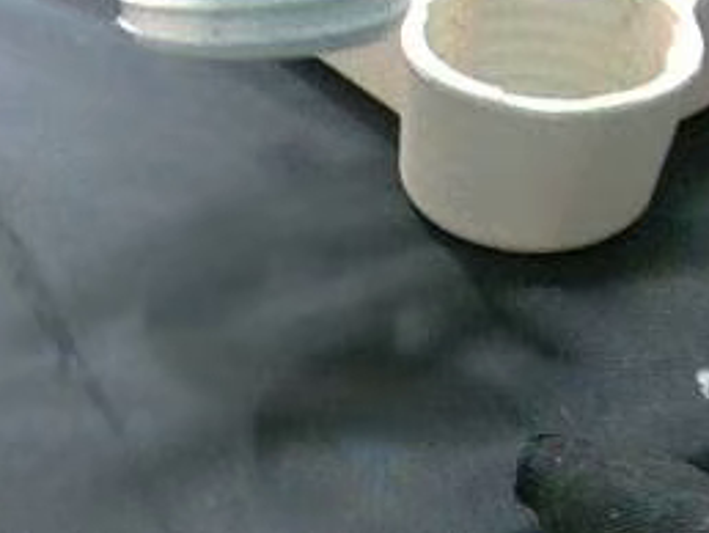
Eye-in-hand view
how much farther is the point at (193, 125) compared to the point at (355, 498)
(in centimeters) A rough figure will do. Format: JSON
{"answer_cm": 9}
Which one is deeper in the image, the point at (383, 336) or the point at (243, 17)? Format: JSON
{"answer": "point at (383, 336)"}
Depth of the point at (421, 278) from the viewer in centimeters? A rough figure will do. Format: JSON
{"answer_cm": 24}
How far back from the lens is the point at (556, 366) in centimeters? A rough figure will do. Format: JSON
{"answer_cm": 22}
